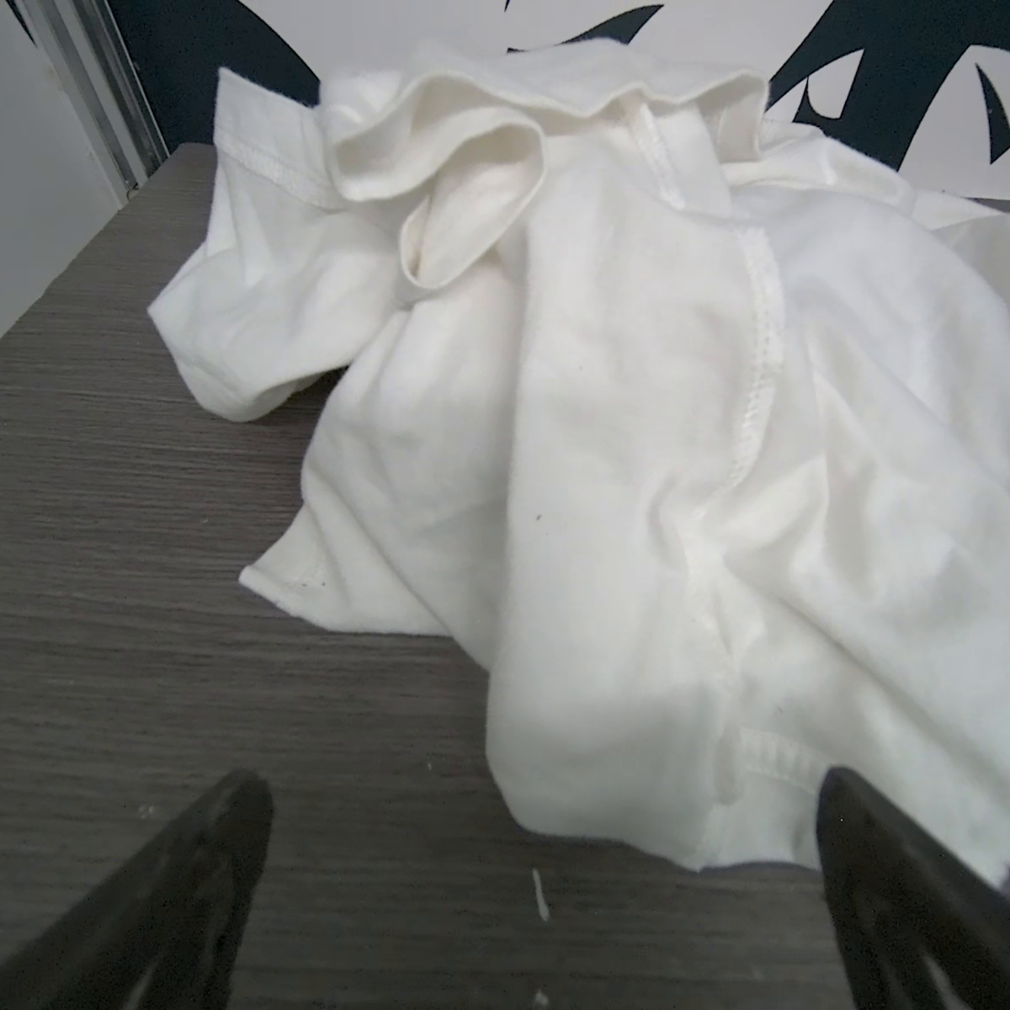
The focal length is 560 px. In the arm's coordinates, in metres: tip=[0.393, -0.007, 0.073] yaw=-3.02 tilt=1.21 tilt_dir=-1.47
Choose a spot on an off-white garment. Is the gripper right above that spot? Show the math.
Off-white garment: pixel (746, 429)
Going straight down, the gripper lands at: (520, 881)
Offset right in the picture ≈ 0.046 m
Offset up in the picture ≈ 0.062 m
Picture right, in the arm's axes = (cos(yaw), sin(yaw)) = (cos(-3.02), sin(-3.02)) = (-0.993, -0.121)
Picture up, in the arm's axes = (-sin(yaw), cos(yaw)) = (0.121, -0.993)
Move = offset right × picture right + offset up × picture up = 0.046 × (-0.993, -0.121) + 0.062 × (0.121, -0.993) = (-0.038, -0.067) m
Goal = tip + move = (0.393, -0.007) + (-0.038, -0.067) = (0.355, -0.074) m
Distance to move = √((-0.038)² + (-0.067)²) = 0.077 m
Lined up (within 0.02 m)? 0.077 ≥ 0.02, so no
